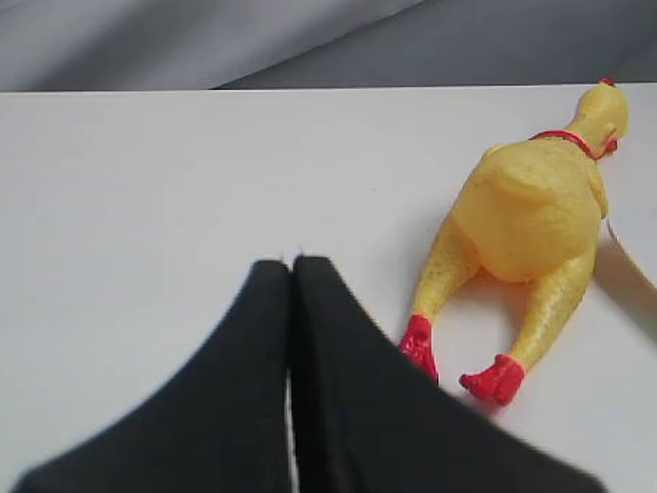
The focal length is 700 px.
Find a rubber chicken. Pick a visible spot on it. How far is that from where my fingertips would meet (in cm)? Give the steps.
Where the fingertips would meet: at (295, 337), depth ~ 12.0 cm
Rubber chicken: at (527, 222), depth ~ 35.8 cm
Forward = object depth - fingertip depth = 35.8 - 12.0 = 23.8 cm
Right of the fingertips ~ 12.1 cm
Down from the fingertips ~ 0.5 cm
Total distance = sqrt(forward**2 + right**2 + down**2) = sqrt(23.8**2 + 12.1**2 + 0.5**2) = 26.7 cm
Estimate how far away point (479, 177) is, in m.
0.373
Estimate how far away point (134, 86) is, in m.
0.831
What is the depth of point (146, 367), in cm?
35.6
